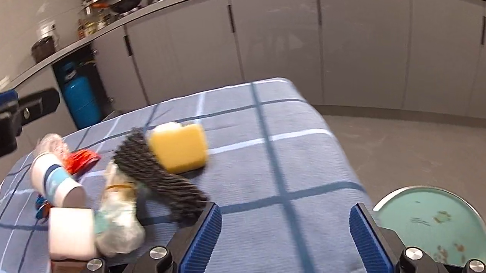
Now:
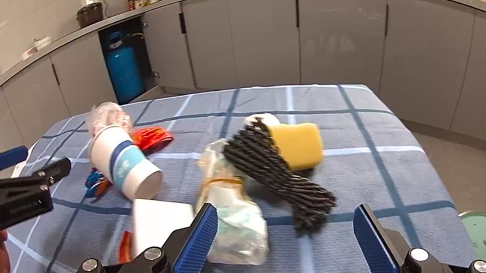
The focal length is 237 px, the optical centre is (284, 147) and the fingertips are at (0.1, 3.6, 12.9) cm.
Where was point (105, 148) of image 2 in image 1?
[39, 172]
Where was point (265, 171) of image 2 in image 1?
[144, 174]
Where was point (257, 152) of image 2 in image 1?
[135, 158]
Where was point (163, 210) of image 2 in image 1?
[70, 217]
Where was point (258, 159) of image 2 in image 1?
[136, 164]
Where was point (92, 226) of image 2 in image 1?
[41, 243]
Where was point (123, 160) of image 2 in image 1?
[51, 181]
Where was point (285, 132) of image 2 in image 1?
[167, 137]
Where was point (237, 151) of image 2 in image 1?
[122, 160]
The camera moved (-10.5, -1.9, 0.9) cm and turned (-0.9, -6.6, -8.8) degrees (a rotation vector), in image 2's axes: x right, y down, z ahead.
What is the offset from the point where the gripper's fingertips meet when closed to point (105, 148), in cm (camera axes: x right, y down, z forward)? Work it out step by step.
Same point in image 1: (39, 172)
Lens distortion: too large to triangulate
Depth by eye ≈ 21.6 cm
Right of the camera ≈ -20.6 cm
Down from the camera ≈ 0.0 cm
Offset = (right, down, depth) - fingertips = (-20.6, 0.0, 21.6) - (0.1, 3.6, 12.9) = (-20.7, -3.6, 8.7) cm
If I closed now, would that point be between the fingertips? no
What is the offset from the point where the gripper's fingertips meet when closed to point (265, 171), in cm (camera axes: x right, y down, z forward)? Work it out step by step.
Same point in image 1: (144, 174)
Lens distortion: too large to triangulate
Depth by eye ≈ 22.0 cm
Right of the camera = (x - centre x) * depth / focal length = (265 - 284) * 22.0 / 237 = -1.8 cm
Down from the camera = (y - centre y) * depth / focal length = (171 - 147) * 22.0 / 237 = 2.2 cm
Offset = (right, down, depth) - fingertips = (-1.8, 2.2, 22.0) - (0.1, 3.6, 12.9) = (-1.9, -1.4, 9.1) cm
If I closed now, would that point be between the fingertips? no
